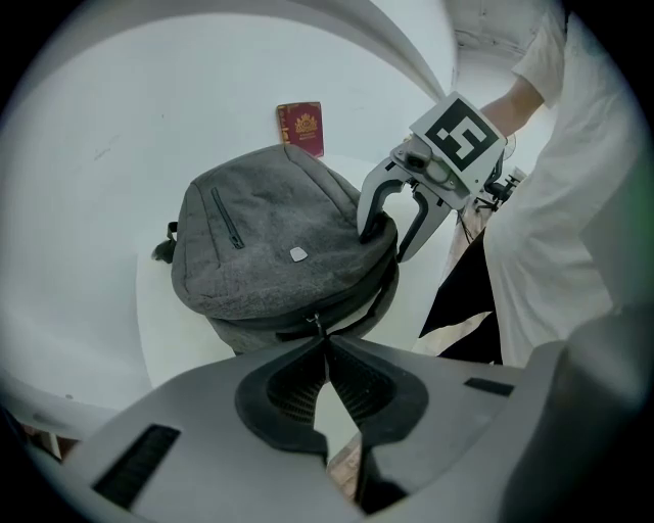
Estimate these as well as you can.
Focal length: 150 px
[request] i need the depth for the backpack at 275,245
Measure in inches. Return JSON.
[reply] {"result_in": 8.2}
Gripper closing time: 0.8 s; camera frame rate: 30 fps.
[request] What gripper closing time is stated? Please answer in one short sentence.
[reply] The stated gripper closing time is 0.8 s.
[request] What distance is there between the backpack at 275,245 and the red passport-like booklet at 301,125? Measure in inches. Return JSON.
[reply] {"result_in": 20.4}
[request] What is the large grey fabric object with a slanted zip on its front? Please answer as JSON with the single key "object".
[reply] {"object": "backpack"}
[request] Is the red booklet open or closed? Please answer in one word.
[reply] Closed
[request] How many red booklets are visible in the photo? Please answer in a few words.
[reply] One red booklet.
